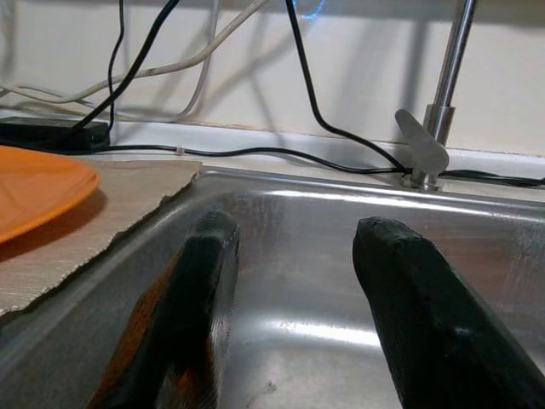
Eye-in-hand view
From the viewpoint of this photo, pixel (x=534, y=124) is 404 mm away.
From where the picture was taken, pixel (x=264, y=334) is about 362 mm away.
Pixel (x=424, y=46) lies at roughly 391 mm from the camera.
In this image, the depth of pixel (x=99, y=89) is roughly 428 mm.
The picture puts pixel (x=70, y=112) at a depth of 456 mm.
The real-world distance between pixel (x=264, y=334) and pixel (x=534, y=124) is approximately 404 mm.
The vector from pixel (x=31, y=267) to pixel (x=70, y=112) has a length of 354 mm.
